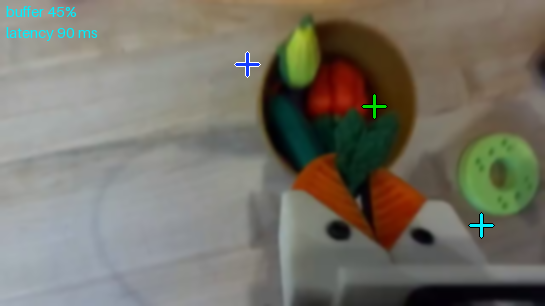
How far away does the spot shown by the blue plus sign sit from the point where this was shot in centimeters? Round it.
36 centimetres
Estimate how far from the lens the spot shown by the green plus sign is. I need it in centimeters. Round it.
32 centimetres
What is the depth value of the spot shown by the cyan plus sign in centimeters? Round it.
37 centimetres
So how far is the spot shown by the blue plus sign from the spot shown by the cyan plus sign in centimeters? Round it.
34 centimetres
